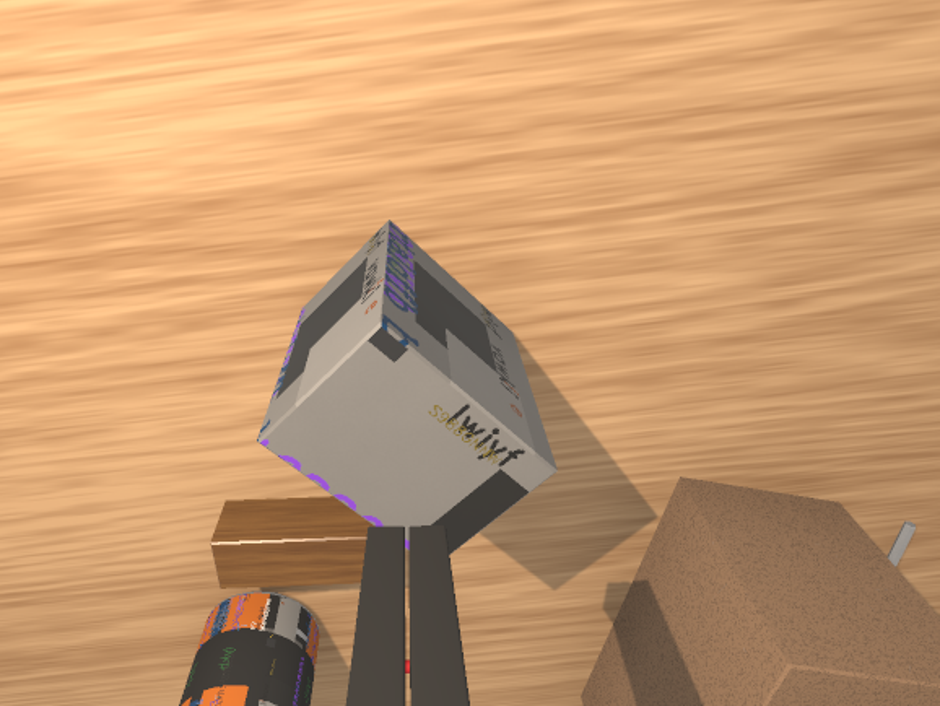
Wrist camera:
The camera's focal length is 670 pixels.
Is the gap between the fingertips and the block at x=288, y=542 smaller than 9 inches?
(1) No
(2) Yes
(2)
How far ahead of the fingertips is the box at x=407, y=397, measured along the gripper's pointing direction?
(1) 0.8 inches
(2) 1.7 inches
(2)
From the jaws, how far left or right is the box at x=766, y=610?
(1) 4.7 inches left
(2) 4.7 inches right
(2)
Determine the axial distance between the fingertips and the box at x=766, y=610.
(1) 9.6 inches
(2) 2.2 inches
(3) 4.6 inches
(2)
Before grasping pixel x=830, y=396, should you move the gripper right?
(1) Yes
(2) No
(1)
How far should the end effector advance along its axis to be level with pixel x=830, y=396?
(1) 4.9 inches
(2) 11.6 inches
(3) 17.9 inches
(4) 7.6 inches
(1)
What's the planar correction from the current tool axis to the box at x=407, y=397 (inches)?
0.0 inches right; 0.3 inches up
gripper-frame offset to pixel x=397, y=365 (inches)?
0.1 inches left; 0.7 inches up; 1.7 inches forward
